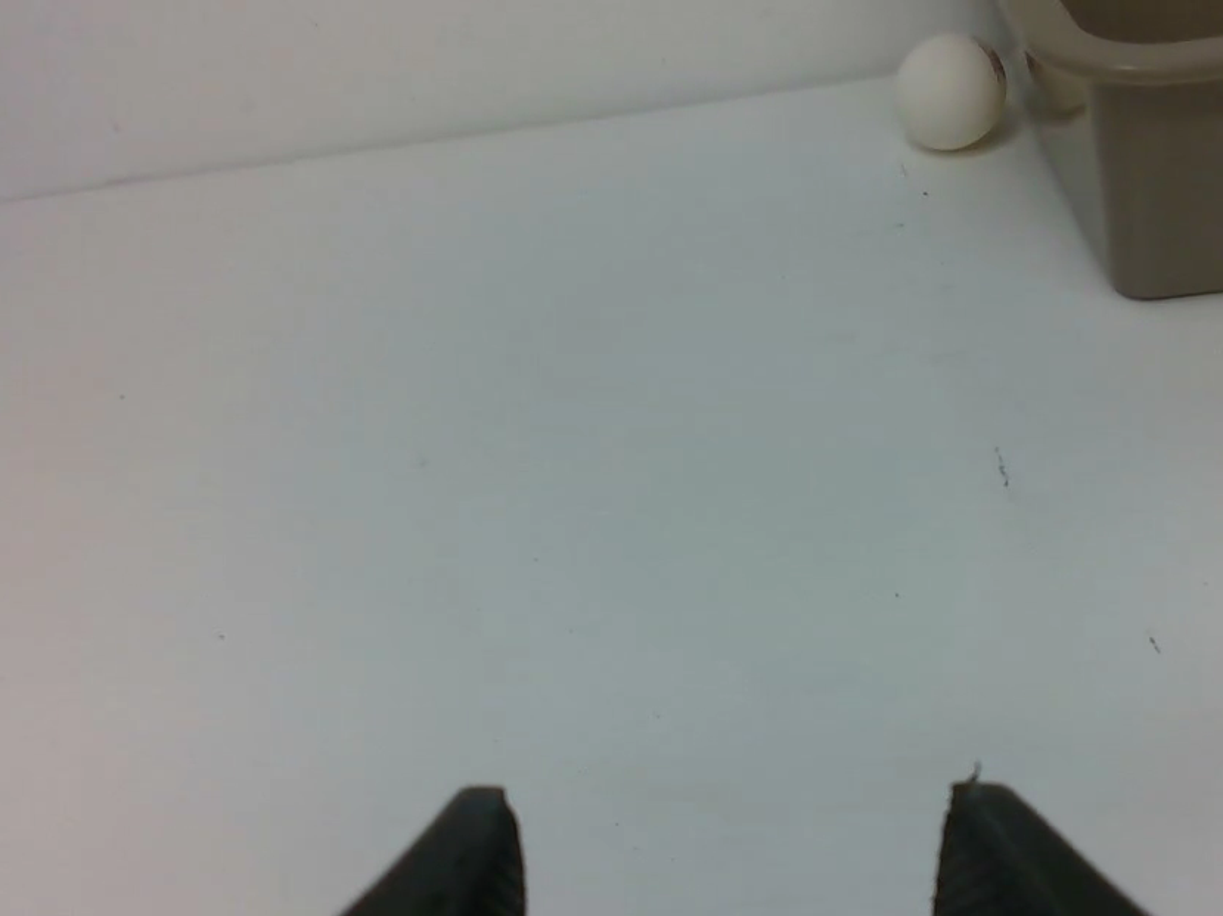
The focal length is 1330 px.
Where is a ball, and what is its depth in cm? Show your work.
Pixel: (953, 83)
Edges: (896, 92), (1005, 92)
Apparent size = 1005 − 896 = 109 px
True size ≈ 4.0 cm
Depth = focal length × true size / apparent size = 1330 × 4.0 / 109 = 48.8 cm
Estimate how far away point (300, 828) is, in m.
0.306
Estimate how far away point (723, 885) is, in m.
0.280
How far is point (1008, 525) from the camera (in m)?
0.353
